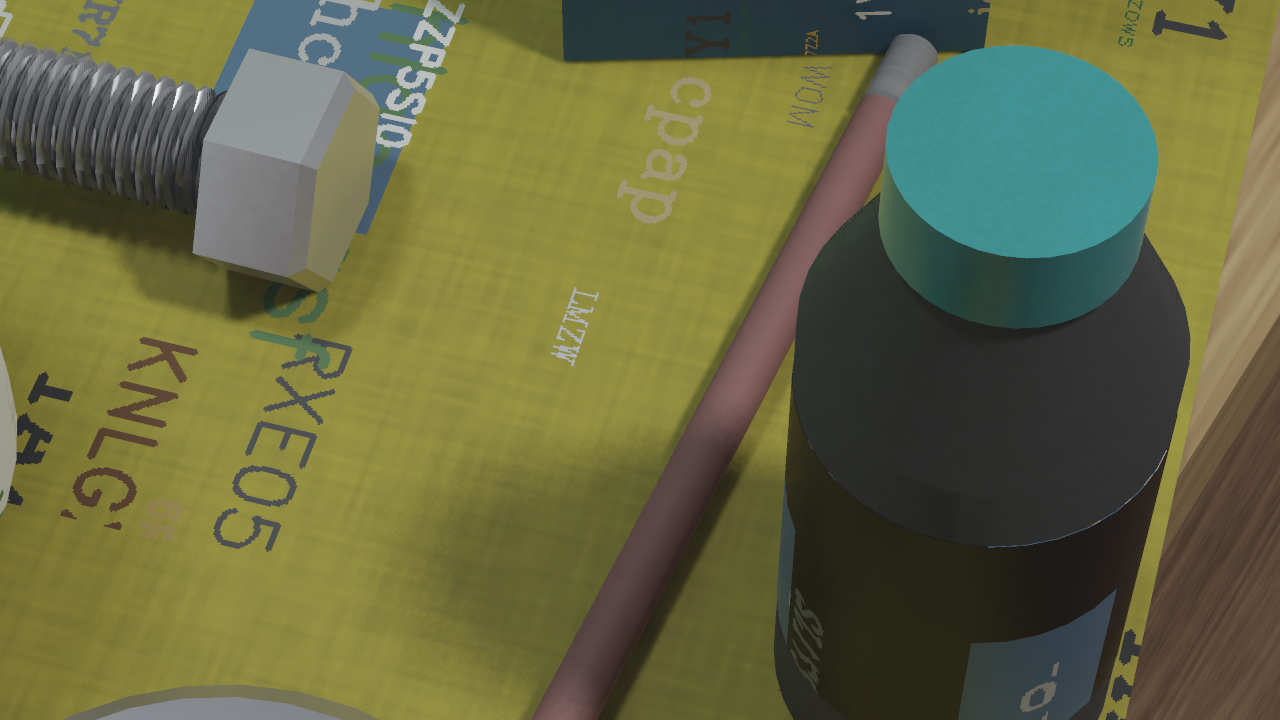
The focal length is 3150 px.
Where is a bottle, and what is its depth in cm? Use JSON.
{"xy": [980, 405], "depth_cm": 35.6}
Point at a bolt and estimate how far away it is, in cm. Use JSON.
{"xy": [205, 151], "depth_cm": 45.2}
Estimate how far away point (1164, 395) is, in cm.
36.6
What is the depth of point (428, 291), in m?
0.475
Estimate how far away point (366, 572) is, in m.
0.447
